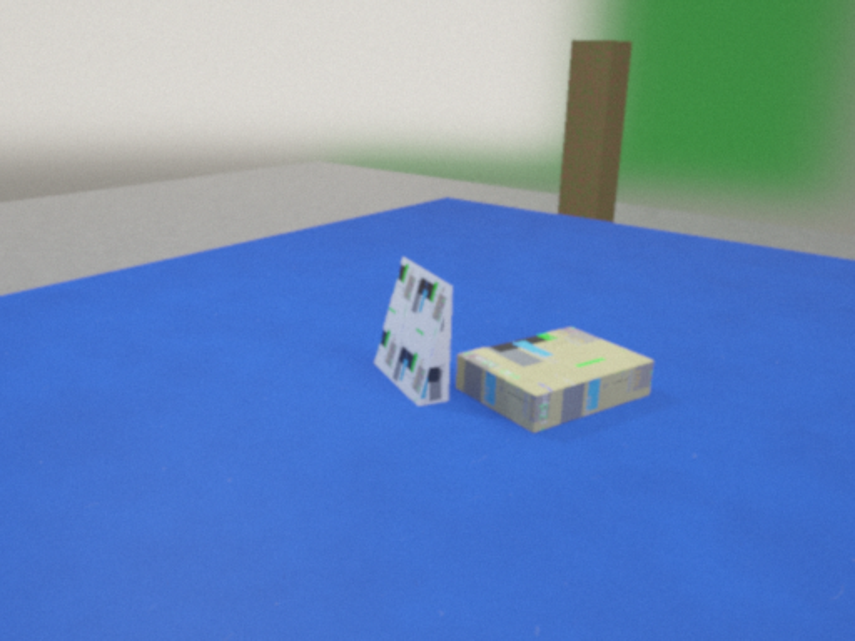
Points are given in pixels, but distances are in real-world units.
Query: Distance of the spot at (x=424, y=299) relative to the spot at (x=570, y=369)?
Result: 4.4 inches
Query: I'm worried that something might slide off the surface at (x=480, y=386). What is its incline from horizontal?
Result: 90°
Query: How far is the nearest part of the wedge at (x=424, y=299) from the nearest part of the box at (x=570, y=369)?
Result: 0.5 inches
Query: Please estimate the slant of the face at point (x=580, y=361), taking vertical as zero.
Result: 90°
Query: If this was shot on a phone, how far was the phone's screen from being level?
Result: 71°
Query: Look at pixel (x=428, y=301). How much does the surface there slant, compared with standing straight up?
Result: 16°
